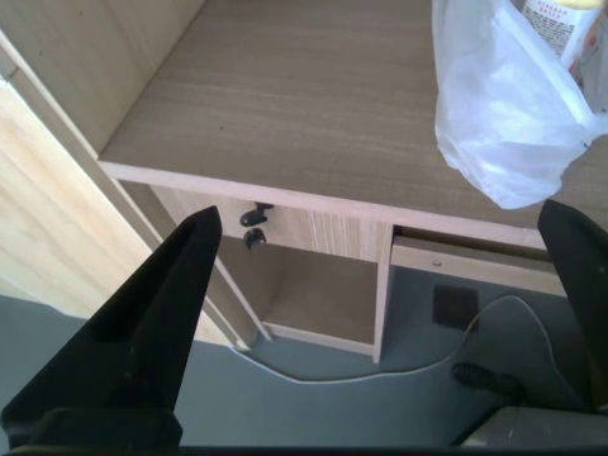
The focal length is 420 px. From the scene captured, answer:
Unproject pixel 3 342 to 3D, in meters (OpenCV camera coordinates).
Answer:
(-0.804, 0.309, 1.163)

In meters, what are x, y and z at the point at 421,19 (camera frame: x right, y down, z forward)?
(0.150, -0.265, 0.513)

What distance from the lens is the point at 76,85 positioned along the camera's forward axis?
1.345 ft

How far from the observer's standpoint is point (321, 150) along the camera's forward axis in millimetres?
421

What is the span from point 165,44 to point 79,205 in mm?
222

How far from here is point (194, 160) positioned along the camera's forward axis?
434 millimetres

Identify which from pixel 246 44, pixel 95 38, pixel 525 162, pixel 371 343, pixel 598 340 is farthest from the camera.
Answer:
pixel 371 343

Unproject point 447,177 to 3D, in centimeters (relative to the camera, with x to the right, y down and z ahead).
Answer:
(14.0, -4.8, 38.7)

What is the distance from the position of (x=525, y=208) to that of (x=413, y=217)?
0.335 ft

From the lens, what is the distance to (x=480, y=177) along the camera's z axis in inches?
13.51

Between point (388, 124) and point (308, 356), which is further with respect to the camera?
point (308, 356)

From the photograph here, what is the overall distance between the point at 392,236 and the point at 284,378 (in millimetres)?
653

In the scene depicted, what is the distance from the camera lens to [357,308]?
3.028 ft

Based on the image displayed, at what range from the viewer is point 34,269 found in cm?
76.7

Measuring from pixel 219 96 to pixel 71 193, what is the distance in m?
0.20

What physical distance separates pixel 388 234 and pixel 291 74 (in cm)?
21.7

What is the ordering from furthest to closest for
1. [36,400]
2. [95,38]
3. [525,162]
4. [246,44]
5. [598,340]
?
[246,44] > [95,38] > [525,162] > [598,340] > [36,400]

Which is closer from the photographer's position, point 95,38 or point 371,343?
point 95,38

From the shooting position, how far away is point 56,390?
0.241 feet

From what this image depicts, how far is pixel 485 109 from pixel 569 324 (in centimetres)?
89.7

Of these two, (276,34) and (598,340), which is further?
(276,34)

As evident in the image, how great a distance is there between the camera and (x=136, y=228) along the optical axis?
0.54 m

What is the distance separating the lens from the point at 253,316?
0.89 meters
